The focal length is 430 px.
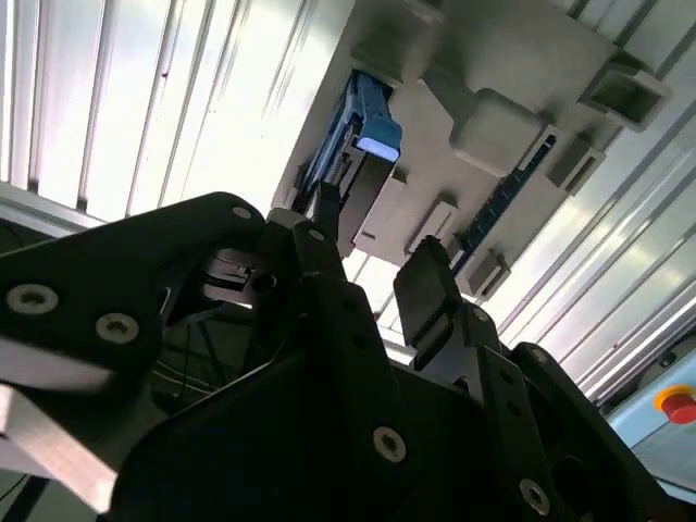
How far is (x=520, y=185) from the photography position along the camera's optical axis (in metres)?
0.31

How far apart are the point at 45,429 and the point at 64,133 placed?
34.7 centimetres

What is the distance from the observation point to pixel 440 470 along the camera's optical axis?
71 millimetres

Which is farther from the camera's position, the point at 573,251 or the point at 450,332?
the point at 573,251

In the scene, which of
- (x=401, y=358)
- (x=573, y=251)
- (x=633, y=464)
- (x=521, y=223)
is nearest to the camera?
(x=633, y=464)

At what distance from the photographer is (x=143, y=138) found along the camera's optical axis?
0.33m

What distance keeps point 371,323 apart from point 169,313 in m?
0.04

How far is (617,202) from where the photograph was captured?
35.3 centimetres

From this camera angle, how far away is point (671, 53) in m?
0.29

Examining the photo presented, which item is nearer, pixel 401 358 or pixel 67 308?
pixel 67 308

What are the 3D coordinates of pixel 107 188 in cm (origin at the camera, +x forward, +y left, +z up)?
(35.6, 19.8, 5.9)

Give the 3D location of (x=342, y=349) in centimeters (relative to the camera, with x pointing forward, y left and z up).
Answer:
(7.6, 0.1, -1.6)

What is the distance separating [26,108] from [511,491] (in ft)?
1.31

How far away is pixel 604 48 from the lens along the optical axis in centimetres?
28.5

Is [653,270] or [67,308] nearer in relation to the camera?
[67,308]

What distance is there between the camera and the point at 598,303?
1.337 feet

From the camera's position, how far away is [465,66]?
0.29 meters

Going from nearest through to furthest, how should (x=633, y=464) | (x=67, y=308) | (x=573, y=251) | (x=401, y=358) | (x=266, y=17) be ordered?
(x=67, y=308), (x=633, y=464), (x=266, y=17), (x=573, y=251), (x=401, y=358)

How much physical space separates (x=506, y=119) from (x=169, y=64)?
0.802ft

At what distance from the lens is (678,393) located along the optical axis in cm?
40.8

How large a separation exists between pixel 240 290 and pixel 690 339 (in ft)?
1.54

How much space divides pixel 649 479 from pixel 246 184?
319 millimetres

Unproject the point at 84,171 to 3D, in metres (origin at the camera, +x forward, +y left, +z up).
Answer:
(0.349, 0.213, 0.072)
